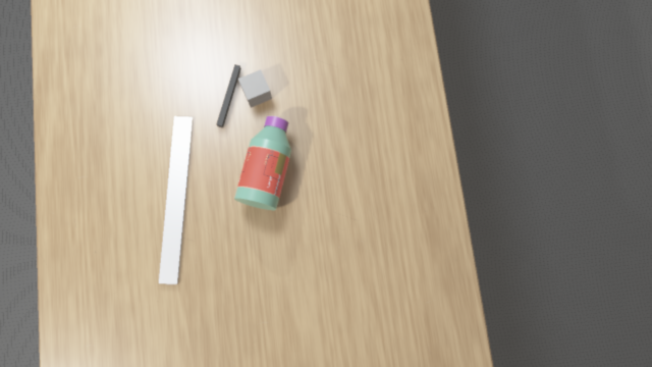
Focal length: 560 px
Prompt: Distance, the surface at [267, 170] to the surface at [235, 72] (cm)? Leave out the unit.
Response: 15.9

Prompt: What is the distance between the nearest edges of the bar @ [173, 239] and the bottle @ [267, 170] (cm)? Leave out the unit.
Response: 7.0

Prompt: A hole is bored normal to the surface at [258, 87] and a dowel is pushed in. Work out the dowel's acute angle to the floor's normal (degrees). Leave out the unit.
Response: 0

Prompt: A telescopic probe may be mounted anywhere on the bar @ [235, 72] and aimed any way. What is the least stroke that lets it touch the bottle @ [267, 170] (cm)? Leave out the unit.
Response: 4.9

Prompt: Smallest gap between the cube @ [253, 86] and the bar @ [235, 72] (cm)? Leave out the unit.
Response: 0.8

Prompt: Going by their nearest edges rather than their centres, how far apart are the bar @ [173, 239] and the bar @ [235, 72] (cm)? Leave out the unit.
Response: 3.4

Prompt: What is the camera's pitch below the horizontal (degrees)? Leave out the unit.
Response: 78

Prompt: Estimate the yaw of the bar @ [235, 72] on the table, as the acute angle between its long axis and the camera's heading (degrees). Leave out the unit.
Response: 10

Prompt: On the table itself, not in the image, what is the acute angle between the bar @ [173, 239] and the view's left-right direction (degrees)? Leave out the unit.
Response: 88

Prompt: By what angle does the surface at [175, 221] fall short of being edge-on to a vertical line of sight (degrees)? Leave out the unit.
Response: 90

